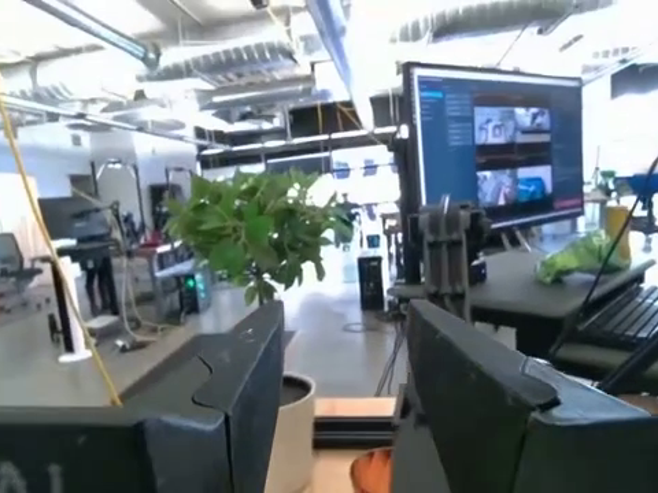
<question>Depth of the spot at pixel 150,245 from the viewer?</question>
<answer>approximately 502.2 cm</answer>
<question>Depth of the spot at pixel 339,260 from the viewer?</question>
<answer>approximately 576.9 cm</answer>
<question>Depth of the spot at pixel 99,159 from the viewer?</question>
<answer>approximately 556.7 cm</answer>
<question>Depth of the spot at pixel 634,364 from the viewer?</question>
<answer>approximately 64.7 cm</answer>
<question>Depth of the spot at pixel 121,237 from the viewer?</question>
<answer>approximately 472.8 cm</answer>
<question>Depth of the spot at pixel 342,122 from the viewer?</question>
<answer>approximately 548.8 cm</answer>
